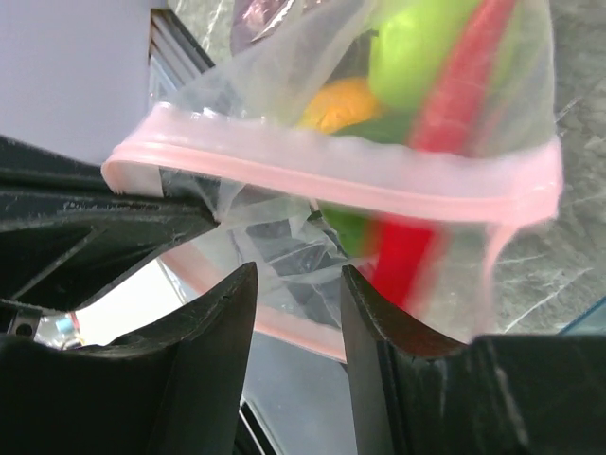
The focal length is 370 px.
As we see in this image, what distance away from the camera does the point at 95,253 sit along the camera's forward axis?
138 mm

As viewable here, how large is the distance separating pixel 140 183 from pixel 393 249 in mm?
106

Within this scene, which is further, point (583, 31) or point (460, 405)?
point (583, 31)

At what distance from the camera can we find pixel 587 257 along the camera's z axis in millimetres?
221

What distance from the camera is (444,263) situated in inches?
11.77

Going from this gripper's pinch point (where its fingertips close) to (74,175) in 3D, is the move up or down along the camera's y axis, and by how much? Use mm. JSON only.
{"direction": "up", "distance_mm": 34}

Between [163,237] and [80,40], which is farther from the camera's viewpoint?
[80,40]

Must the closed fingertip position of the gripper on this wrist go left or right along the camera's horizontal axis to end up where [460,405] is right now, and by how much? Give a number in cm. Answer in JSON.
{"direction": "right", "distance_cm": 2.0}

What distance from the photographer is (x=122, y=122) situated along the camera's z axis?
693mm

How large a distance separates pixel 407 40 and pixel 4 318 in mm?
218

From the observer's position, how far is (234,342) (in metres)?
0.105

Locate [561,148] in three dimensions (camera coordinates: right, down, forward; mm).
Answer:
(147, -45, 216)

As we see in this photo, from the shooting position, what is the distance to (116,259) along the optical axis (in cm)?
14.3

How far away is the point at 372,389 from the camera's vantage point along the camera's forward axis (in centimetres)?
6.4

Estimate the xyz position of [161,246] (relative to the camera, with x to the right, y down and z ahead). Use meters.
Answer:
(-0.055, 0.008, 0.138)

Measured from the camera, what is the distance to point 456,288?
0.975 ft

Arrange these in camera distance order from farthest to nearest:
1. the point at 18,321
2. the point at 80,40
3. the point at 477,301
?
1. the point at 80,40
2. the point at 477,301
3. the point at 18,321

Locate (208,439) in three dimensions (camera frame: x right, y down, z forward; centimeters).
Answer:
(-2.2, 4.7, 8.2)

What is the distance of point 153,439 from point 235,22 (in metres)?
0.455

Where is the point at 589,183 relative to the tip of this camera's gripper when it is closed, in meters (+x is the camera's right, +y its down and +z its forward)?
(0.165, -0.043, 0.061)

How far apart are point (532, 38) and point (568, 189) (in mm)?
89

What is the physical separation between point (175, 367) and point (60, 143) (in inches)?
28.70

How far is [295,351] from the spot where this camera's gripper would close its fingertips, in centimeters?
41.2

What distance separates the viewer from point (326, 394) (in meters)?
0.497

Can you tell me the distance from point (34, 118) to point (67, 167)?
0.593m

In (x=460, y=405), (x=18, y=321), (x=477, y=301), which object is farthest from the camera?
(x=477, y=301)

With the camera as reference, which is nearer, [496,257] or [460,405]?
[460,405]
